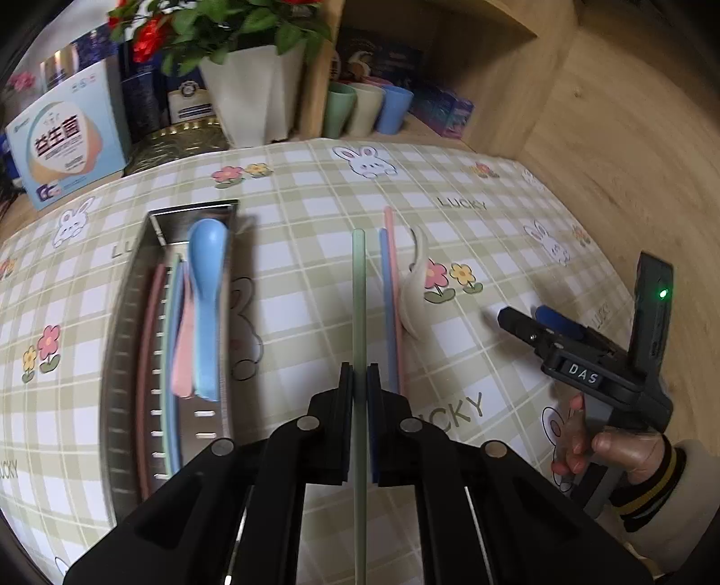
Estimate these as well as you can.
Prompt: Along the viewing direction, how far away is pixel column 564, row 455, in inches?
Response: 6.9

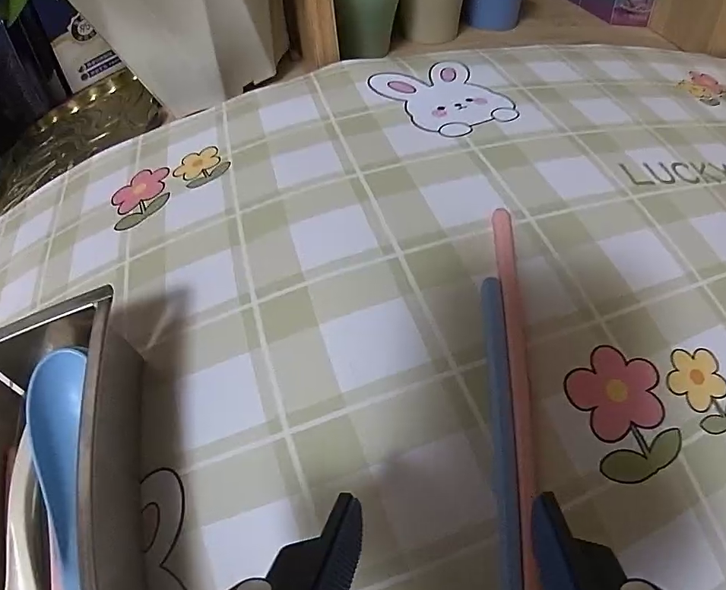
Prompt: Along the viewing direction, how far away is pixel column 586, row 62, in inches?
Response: 12.7

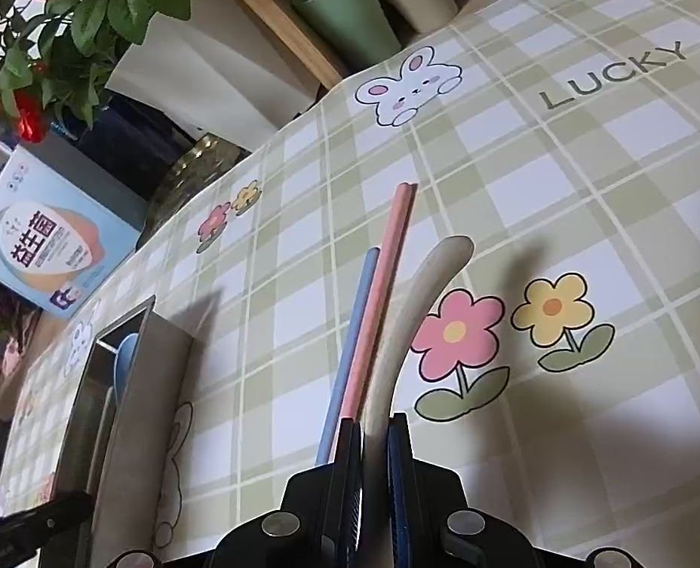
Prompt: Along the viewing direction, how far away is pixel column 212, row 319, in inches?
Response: 11.9

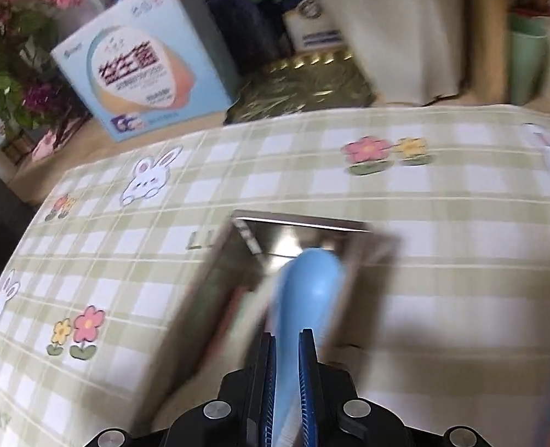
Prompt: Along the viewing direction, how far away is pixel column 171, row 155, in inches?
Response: 16.3

